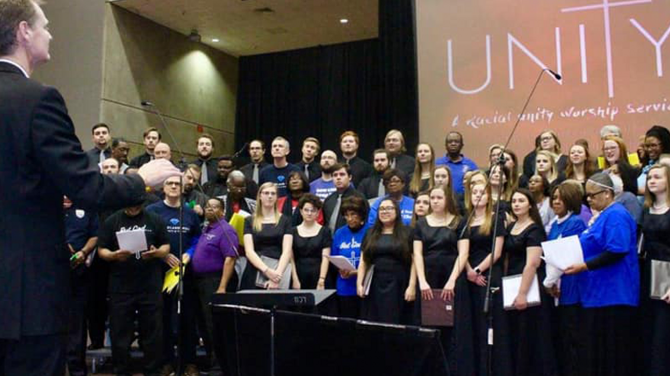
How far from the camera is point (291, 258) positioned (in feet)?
18.8

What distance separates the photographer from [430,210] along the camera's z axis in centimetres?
574

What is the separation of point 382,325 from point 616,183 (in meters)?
2.85

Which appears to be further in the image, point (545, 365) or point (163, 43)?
point (163, 43)

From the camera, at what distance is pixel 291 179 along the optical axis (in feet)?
21.3

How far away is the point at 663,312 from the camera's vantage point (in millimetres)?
4414

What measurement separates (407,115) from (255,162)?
101 inches

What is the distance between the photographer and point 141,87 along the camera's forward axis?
11.0 meters

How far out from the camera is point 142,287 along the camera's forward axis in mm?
5647

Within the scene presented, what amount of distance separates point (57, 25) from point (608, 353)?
30.2 ft

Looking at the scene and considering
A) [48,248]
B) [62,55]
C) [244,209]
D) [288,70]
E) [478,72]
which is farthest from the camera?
[288,70]

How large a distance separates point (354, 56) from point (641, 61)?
237 inches

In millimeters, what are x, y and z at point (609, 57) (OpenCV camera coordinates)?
(3097, -1468, 8060)

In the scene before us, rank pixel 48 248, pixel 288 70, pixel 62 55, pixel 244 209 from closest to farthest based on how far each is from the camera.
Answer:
pixel 48 248
pixel 244 209
pixel 62 55
pixel 288 70

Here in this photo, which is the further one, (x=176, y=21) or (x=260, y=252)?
(x=176, y=21)

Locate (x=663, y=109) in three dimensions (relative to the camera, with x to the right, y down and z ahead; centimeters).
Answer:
(353, -84, 767)

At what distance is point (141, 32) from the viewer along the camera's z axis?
439 inches

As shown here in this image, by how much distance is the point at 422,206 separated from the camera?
18.7 feet

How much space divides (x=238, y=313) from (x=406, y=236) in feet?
6.99

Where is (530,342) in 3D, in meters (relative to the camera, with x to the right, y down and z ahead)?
(1.40, 1.11, 5.16)

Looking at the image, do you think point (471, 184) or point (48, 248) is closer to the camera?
point (48, 248)

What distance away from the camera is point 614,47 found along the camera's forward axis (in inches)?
316

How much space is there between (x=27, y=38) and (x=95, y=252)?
4.17 meters
